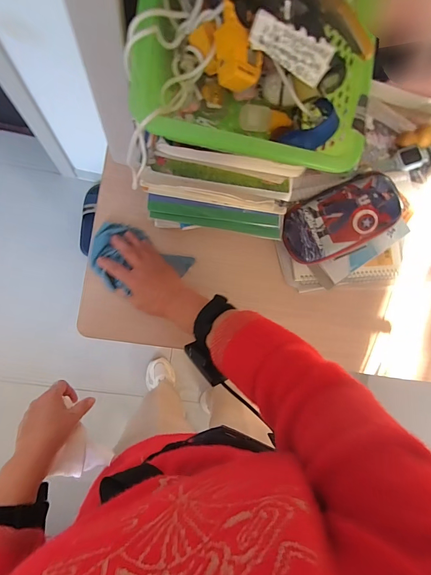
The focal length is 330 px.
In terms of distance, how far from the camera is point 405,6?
53.5cm

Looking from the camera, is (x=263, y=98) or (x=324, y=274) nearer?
(x=263, y=98)

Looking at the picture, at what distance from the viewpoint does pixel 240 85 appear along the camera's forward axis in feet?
1.022

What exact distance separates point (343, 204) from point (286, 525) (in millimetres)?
509

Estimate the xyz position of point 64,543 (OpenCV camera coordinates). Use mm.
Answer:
(-105, 178, 224)

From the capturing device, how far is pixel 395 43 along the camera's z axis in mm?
566

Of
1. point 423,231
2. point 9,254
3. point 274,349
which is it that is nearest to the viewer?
point 274,349

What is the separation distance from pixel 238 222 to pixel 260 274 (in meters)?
0.126

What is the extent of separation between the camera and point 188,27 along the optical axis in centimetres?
31.1

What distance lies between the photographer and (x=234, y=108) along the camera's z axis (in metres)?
0.368

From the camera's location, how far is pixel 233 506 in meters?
0.209

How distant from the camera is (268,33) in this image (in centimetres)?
29.1

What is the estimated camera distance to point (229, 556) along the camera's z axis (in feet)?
0.592

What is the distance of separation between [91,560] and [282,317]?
1.504 ft

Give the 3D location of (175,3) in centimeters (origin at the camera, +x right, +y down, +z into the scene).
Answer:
(-3.9, -27.5, 32.5)

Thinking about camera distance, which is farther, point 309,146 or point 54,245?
point 54,245

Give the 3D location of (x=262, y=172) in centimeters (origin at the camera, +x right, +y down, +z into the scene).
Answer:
(5.9, -14.6, 42.4)

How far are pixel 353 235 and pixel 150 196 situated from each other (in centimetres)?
34.8

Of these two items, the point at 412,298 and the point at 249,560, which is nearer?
the point at 249,560

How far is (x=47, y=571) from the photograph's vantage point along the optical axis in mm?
203

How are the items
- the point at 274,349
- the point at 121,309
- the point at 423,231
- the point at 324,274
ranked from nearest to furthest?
the point at 274,349, the point at 121,309, the point at 324,274, the point at 423,231

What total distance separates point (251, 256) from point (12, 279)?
1.180m

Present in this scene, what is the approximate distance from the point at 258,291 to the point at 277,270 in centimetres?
5.0
